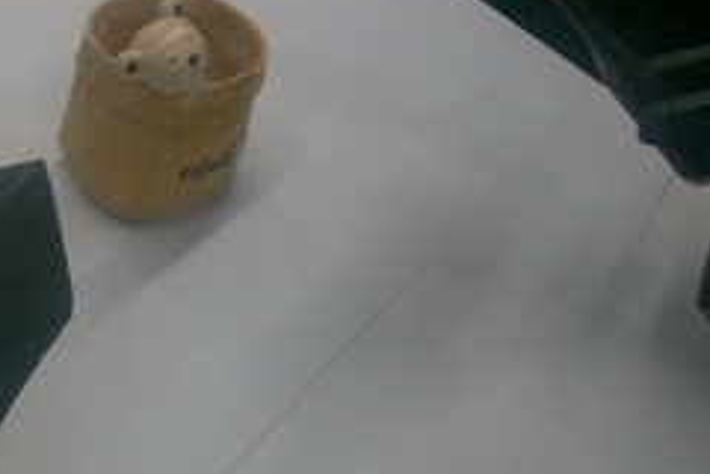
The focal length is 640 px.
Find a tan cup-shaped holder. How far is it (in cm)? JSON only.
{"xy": [149, 143], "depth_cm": 26.1}
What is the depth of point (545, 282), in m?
0.37
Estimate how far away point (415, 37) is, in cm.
49.0
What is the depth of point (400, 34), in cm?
48.4
